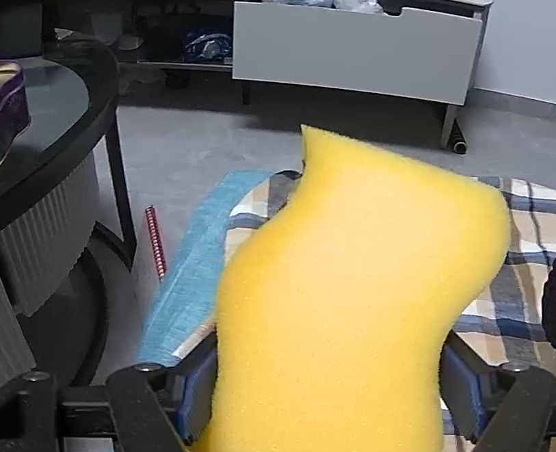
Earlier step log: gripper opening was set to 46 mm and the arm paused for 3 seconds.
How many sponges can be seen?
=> There is one sponge in view.
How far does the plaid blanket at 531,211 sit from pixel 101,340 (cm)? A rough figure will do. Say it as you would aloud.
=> sixty-two centimetres
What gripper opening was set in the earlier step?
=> The gripper opening was set to 46 mm.
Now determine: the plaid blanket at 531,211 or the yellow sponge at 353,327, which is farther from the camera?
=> the plaid blanket
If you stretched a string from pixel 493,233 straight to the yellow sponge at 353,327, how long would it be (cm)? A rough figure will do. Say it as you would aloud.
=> five centimetres
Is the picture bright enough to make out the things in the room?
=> Yes, the room is lit well enough to make things out, though the area under the furniture at the back is darker.
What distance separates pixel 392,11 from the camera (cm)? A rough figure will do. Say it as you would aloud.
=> one hundred ten centimetres
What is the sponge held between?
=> It is held between the two dark jaws of the gripper.
